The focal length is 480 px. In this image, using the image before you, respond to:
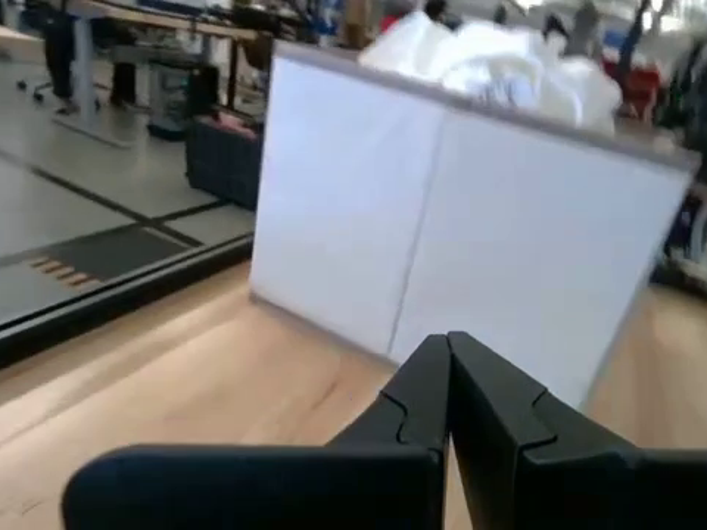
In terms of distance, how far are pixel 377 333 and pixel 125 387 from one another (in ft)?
0.58

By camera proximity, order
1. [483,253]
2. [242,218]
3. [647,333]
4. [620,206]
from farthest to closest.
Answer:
[242,218], [647,333], [483,253], [620,206]

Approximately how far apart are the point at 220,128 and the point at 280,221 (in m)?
2.40

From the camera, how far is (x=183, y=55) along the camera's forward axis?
3.51 m

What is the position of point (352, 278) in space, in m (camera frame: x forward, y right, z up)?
(0.376, 0.000, -0.011)

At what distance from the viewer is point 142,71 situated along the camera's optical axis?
3.78 meters

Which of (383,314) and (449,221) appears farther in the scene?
(383,314)

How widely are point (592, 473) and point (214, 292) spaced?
0.41m

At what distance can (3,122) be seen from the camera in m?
3.27

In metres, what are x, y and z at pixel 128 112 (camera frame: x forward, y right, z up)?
(4.023, -1.790, 1.224)

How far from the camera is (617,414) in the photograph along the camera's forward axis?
367 millimetres

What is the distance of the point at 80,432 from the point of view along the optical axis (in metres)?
0.27

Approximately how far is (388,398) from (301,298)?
34.2 cm

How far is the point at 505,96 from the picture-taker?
1.038 ft

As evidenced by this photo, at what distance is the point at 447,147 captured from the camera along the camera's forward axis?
1.002ft

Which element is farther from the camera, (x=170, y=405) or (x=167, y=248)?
(x=167, y=248)

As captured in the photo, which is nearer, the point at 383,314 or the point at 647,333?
the point at 383,314

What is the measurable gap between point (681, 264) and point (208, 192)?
2522 millimetres

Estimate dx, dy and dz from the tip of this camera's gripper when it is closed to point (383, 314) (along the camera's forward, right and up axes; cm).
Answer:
(26.5, 0.3, -1.9)

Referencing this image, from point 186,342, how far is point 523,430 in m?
0.33

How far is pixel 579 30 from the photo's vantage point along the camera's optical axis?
306.6 cm

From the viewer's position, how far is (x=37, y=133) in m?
3.22

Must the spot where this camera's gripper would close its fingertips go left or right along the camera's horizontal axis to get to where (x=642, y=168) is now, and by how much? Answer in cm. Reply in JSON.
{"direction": "right", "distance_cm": 14.2}

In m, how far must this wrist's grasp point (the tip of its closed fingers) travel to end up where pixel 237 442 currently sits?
0.21

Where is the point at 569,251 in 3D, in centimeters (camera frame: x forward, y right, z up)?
(28.8, 13.6, 0.9)

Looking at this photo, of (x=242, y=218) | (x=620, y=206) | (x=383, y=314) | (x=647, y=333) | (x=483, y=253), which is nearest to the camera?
(x=620, y=206)

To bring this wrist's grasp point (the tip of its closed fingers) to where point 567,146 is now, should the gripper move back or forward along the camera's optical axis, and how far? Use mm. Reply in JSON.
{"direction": "forward", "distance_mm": 162}
